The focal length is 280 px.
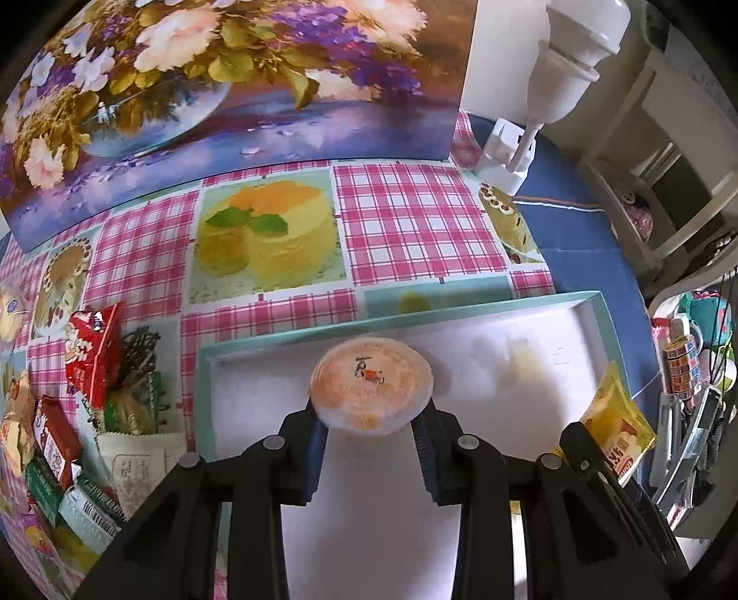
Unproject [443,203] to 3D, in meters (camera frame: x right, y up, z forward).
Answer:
(0.065, 0.097, 0.224)

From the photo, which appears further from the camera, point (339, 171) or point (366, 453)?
point (339, 171)

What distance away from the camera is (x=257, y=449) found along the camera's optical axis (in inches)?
2.77

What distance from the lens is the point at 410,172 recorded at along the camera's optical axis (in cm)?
23.4

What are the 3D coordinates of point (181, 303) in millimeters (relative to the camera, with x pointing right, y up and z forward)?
(-132, 9, 170)

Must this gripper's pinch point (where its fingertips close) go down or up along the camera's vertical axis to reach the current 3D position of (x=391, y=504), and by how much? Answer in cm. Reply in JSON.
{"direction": "down", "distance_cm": 7.5}

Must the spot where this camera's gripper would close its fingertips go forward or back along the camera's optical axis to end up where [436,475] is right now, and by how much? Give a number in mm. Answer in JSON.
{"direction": "back", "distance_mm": 63}

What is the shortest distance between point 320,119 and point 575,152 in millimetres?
448

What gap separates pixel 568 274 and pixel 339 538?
281mm

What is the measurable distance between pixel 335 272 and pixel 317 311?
0.030m

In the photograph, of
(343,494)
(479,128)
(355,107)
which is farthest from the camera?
(479,128)

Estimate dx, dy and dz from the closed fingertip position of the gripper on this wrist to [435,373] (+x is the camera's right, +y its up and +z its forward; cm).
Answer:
(4.2, 0.0, 3.9)

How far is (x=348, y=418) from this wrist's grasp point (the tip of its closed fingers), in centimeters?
4.3

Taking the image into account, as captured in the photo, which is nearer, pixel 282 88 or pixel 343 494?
pixel 343 494

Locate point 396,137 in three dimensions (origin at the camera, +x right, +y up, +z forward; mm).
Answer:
(26, 163, 219)

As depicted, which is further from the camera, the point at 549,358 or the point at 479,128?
the point at 479,128

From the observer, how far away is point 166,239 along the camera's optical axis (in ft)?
0.611

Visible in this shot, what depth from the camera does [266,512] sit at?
5.0 cm

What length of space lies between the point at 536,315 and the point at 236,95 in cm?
29.8

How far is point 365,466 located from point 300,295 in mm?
114

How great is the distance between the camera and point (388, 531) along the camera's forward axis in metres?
0.133

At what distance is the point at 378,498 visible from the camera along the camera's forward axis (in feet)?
0.460

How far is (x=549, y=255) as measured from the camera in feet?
0.720

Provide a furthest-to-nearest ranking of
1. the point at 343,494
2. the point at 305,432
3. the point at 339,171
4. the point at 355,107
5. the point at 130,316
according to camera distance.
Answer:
the point at 339,171
the point at 355,107
the point at 130,316
the point at 343,494
the point at 305,432

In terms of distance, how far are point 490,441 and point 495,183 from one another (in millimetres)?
234

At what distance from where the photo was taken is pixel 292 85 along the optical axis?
0.163 m

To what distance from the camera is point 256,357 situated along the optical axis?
0.159m
